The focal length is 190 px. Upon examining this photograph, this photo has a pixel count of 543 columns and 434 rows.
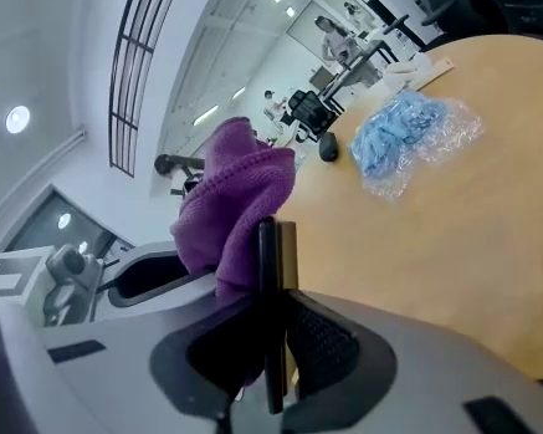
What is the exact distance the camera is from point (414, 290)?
215mm

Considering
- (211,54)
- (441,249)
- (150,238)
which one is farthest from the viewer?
(150,238)

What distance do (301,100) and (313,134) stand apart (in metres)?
0.579

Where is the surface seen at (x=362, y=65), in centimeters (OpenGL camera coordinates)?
(101.6, 168.8, -157.1)

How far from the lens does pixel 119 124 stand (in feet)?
8.963

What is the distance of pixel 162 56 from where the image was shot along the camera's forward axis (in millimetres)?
1700

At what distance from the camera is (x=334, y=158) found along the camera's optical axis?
0.591 m

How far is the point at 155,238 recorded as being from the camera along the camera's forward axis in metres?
3.745

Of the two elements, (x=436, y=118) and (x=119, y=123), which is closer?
(x=436, y=118)

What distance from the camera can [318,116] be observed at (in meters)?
2.557

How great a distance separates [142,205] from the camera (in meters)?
3.766

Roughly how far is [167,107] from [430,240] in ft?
10.488

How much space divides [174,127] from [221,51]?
1783 mm

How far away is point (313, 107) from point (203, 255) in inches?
117.43

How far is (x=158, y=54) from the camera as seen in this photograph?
1671mm

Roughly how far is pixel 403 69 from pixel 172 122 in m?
3.910

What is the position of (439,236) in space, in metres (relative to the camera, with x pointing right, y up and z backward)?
(0.239, -0.035, -0.214)

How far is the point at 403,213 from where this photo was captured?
287 millimetres

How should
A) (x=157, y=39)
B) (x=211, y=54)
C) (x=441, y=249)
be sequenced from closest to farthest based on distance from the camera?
(x=441, y=249), (x=157, y=39), (x=211, y=54)

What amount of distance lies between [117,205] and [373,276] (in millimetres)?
4727

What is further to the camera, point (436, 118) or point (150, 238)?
point (150, 238)

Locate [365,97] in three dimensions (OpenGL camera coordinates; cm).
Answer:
(36.9, 46.1, -59.3)

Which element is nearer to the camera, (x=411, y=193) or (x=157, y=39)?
(x=411, y=193)
